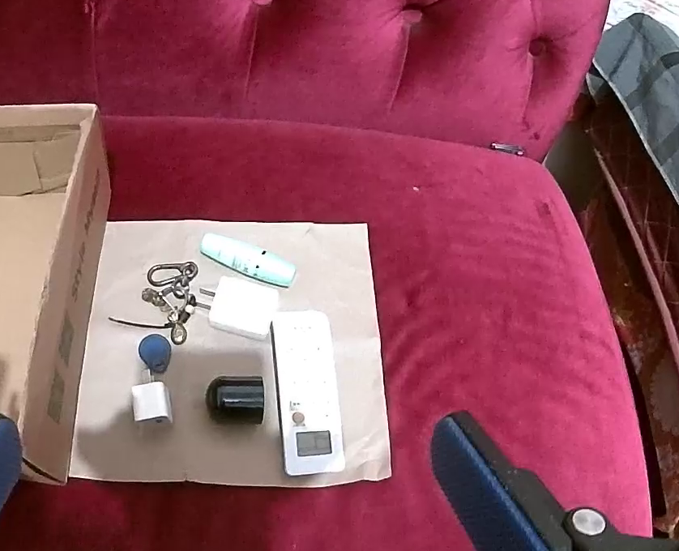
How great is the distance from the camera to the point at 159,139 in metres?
0.520

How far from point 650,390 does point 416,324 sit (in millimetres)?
503

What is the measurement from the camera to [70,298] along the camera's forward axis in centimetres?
31.7

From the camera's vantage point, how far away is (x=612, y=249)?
31.71 inches

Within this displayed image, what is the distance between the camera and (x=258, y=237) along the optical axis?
0.468 m

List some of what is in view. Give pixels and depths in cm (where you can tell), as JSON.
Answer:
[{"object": "blue-headed tag", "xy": [152, 352], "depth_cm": 38.4}, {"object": "empty cardboard box", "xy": [70, 294], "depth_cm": 31.6}, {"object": "red tufted sofa", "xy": [483, 278], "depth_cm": 51.5}, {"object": "mint oblong case", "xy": [248, 259], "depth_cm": 43.1}, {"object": "brown paper sheet", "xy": [337, 262], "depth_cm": 47.4}, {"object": "metal key ring", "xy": [171, 294]}]

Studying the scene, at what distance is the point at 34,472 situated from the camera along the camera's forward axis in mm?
247

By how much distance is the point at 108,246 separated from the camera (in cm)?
42.8

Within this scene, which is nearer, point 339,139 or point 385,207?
point 385,207

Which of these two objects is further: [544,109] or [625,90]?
[625,90]

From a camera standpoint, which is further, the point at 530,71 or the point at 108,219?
the point at 530,71

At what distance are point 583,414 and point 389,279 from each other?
0.832ft

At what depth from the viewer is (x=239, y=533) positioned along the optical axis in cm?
33.0

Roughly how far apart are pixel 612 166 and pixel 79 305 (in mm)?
850

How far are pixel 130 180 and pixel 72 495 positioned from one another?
1.045 ft

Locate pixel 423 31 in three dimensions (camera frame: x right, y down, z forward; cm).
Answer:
(11.3, -28.9, 54.4)

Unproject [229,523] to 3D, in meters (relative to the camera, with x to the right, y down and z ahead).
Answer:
(-0.074, 0.186, 0.333)

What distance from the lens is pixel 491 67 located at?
580 millimetres
